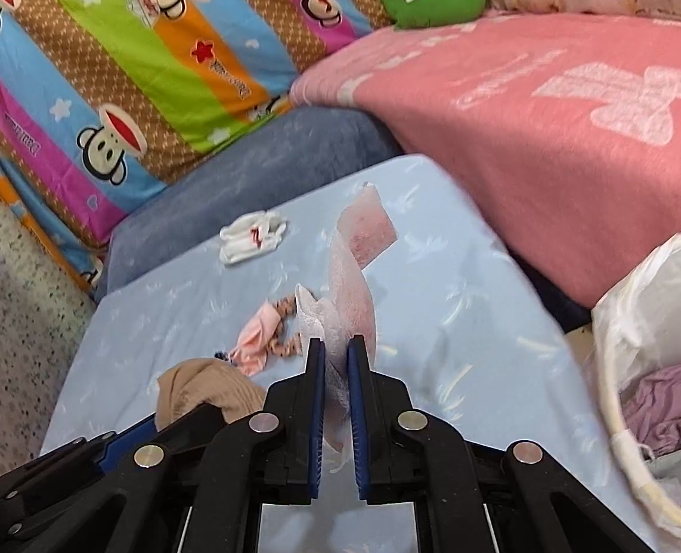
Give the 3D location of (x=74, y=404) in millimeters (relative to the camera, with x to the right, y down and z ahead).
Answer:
(-401, 199, 428)

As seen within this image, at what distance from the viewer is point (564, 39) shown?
0.526 meters

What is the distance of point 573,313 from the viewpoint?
0.455 metres

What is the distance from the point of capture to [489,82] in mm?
487

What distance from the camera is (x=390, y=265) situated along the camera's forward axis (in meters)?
0.365

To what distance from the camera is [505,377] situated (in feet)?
0.768

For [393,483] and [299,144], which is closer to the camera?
[393,483]

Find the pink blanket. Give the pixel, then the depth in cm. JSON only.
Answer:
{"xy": [573, 130], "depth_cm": 32.8}

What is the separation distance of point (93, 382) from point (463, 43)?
38.76 inches

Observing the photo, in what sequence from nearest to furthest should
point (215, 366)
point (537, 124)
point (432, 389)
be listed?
1. point (215, 366)
2. point (432, 389)
3. point (537, 124)

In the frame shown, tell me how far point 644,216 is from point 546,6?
92.0cm

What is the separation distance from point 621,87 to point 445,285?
0.389m

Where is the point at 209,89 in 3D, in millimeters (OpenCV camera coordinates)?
(-362, -511, 879)

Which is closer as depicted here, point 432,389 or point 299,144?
point 432,389

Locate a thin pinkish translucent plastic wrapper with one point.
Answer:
(356, 273)

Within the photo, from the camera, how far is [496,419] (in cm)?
21.6

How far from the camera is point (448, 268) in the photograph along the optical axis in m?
0.332

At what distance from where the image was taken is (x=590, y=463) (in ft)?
0.539

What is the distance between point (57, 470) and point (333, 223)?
0.401 metres
